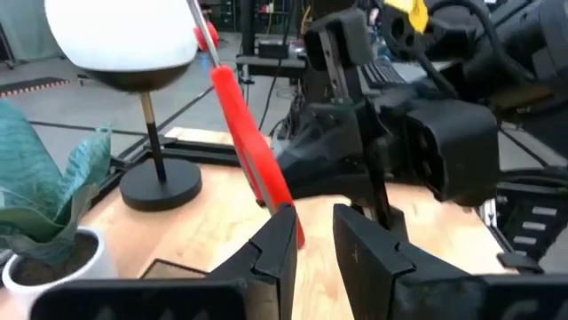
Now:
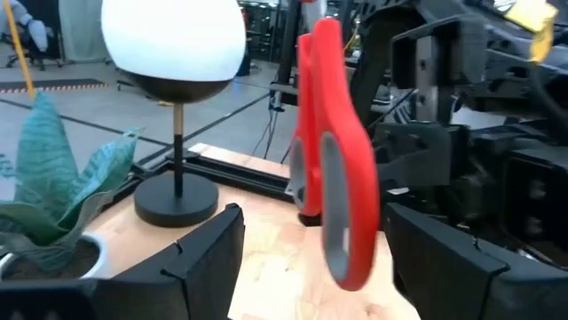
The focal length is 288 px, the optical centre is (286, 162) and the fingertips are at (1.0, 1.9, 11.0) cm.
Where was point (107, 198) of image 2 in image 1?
[94, 192]
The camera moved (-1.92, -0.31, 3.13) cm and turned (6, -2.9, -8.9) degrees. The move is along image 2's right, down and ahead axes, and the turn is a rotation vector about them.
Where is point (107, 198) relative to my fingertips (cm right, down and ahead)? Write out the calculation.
In image 1: (94, 192)
Lens distortion: small
With the camera's turn undone = (94, 192) rotated by (-6, 2.9, 8.9) degrees = (108, 193)
Parallax in y = 193 − 198 = -5 px, too small to triangulate
Estimated depth ≈ 28.5 cm
Right of the camera = (x − centre x) × depth ÷ focal length = (107 − 286) × 28.5 ÷ 288 = -17.7 cm
Down from the camera = (y − centre y) × depth ÷ focal length = (198 − 162) × 28.5 ÷ 288 = 3.6 cm
Offset = (right, down, depth) − fingertips = (-17.7, 3.6, 28.5) − (1.0, 1.9, 11.0) = (-18.7, 1.7, 17.5) cm
Would closing now pinch that exact spot? no
